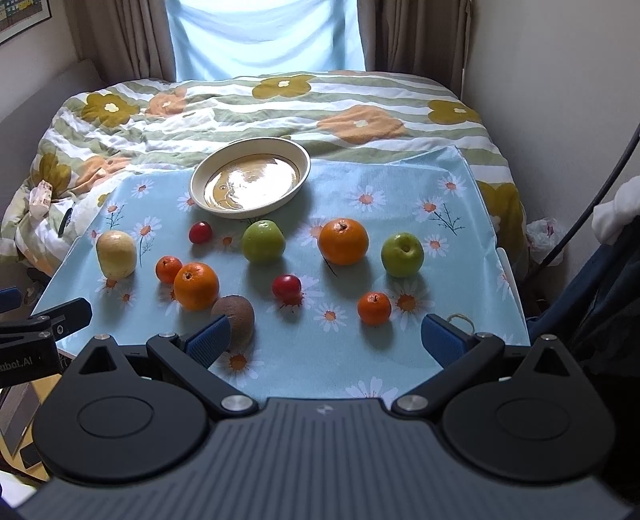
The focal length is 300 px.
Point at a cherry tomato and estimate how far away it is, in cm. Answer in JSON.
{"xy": [287, 286], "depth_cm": 32.9}
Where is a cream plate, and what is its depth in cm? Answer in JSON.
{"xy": [250, 177], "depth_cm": 48.1}
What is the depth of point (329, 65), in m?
1.480
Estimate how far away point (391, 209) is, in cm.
42.9
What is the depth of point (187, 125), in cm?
101.5
